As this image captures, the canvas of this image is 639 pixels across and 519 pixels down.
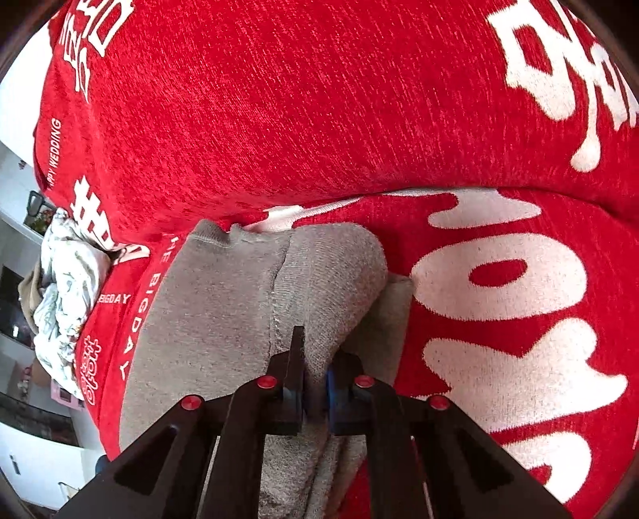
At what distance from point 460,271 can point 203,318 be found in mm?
193

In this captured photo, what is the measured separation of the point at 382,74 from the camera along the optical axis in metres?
0.093

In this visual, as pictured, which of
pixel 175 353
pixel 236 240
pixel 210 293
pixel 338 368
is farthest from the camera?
pixel 236 240

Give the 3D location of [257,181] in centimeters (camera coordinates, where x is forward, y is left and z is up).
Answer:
(18.0, 4.4, 7.1)

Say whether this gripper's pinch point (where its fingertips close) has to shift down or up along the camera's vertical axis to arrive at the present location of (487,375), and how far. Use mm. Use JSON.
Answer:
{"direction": "down", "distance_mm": 20}

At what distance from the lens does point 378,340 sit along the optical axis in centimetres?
13.6

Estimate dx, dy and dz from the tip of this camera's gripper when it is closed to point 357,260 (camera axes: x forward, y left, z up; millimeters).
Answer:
(5, -23, 43)

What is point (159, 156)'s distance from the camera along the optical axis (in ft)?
0.607

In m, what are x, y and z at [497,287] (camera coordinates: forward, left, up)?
(0.124, -0.116, -0.009)

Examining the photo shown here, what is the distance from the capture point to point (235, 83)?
0.117 m

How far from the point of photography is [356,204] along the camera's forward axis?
216 mm

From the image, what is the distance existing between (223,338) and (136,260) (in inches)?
20.56

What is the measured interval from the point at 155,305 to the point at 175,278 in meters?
0.034

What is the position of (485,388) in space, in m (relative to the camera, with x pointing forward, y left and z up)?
(0.099, -0.094, -0.063)

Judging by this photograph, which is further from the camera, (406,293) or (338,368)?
(406,293)

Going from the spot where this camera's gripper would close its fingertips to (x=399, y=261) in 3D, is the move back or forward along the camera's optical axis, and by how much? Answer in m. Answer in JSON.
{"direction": "forward", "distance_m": 0.038}

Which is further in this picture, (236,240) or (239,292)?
(236,240)

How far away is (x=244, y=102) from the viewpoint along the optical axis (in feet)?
0.415

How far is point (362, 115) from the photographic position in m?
0.118

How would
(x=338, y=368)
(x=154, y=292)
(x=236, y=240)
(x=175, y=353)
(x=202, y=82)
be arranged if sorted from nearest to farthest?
(x=338, y=368) → (x=202, y=82) → (x=175, y=353) → (x=236, y=240) → (x=154, y=292)

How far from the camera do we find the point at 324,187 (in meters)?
0.181

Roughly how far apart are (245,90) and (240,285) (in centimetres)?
14.9

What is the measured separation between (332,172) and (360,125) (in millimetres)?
44

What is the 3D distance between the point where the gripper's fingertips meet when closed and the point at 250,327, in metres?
0.059

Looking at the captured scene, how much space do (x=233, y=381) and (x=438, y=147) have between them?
0.195 m

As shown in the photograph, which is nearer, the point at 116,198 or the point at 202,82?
the point at 202,82

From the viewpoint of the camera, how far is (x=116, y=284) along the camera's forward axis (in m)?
0.494
